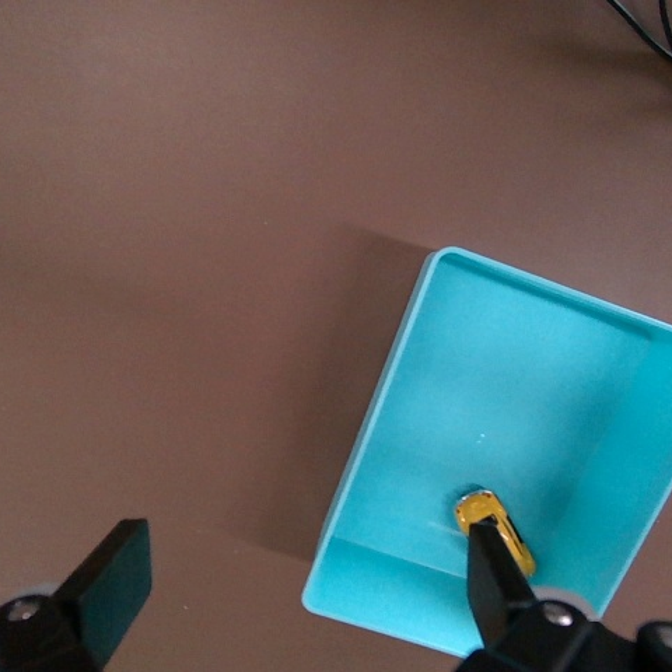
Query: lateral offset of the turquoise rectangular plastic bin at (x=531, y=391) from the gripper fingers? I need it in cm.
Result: 18.4 right
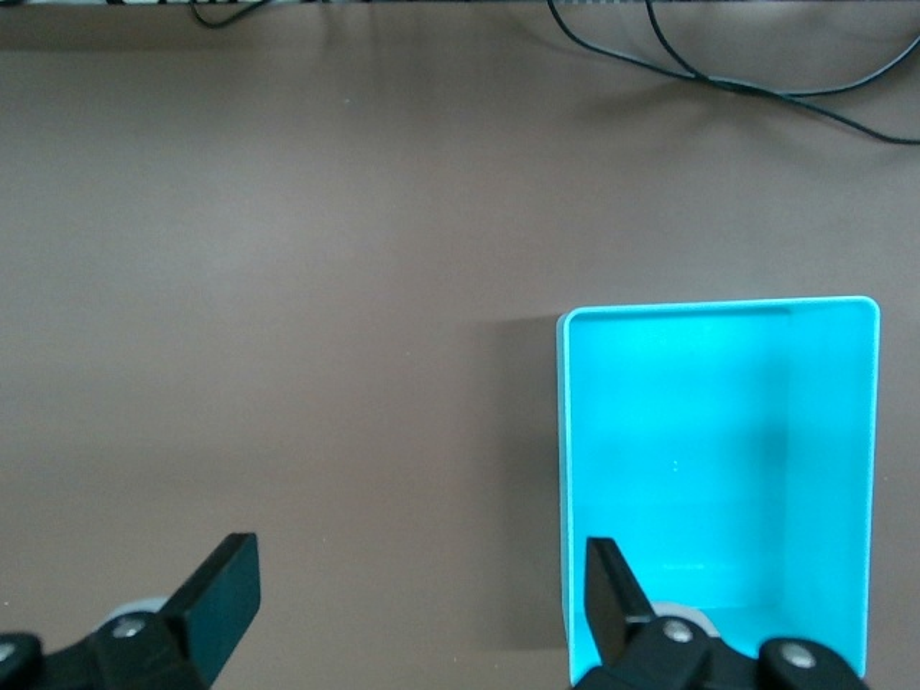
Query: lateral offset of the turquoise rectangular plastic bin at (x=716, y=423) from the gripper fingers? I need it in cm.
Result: 25.7 right
